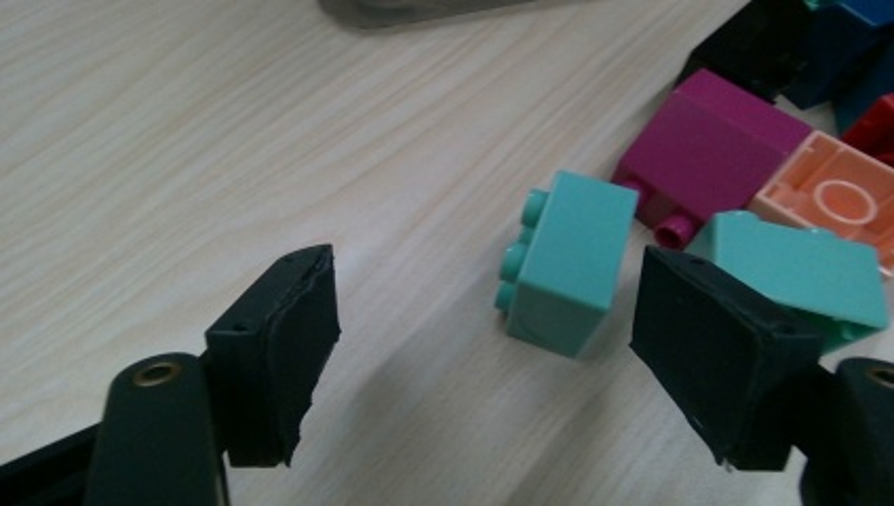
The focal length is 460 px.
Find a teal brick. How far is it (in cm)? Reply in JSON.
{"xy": [564, 262], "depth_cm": 9.9}
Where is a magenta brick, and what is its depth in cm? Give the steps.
Pixel: (720, 148)
Opposite edges: (656, 110), (751, 196)
Size in pixels = sqrt((751 - 656)**2 + (196 - 110)**2) = 128 px
Real size ~ 3.3 cm
Depth = focal length * real size / size in pixels = 460 * 3.3 / 128 = 11.9 cm
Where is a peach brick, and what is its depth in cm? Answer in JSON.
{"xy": [838, 195], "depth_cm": 11.5}
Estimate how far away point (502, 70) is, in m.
0.174
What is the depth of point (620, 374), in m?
0.116
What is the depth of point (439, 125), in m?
0.160
